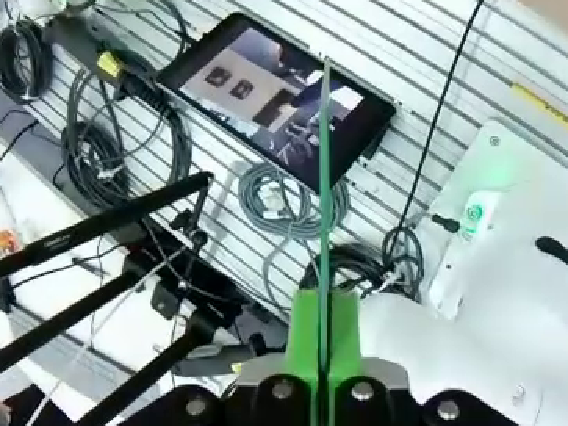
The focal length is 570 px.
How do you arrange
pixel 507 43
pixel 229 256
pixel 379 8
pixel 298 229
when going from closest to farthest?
pixel 507 43, pixel 379 8, pixel 298 229, pixel 229 256

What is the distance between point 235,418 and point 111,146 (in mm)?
812

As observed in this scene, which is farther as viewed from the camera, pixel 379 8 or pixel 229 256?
pixel 229 256

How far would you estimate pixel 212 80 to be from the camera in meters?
0.622

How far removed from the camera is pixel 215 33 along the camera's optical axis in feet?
2.142

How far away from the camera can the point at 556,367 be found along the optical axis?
321 millimetres

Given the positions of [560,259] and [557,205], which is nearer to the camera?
[560,259]

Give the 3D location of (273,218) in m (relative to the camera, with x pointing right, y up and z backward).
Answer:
(-0.015, -0.007, -0.742)

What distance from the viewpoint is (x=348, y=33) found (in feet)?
2.032

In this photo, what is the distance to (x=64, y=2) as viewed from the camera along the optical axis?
745mm

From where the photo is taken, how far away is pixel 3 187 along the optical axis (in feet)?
3.210

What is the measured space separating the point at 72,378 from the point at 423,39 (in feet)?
3.127

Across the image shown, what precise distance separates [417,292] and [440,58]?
280mm

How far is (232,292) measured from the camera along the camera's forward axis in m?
0.843

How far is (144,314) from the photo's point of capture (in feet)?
3.013

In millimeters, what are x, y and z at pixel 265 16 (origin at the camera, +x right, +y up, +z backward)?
(-25, 242, -664)

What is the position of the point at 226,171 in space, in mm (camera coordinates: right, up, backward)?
(-81, 57, -773)

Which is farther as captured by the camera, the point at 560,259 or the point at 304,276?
the point at 304,276

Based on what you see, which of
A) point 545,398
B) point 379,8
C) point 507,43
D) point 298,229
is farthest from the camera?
point 298,229

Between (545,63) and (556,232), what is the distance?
0.598 ft

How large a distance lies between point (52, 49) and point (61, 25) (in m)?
0.114

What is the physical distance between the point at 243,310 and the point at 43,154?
0.477 metres

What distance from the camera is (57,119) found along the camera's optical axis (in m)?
0.915
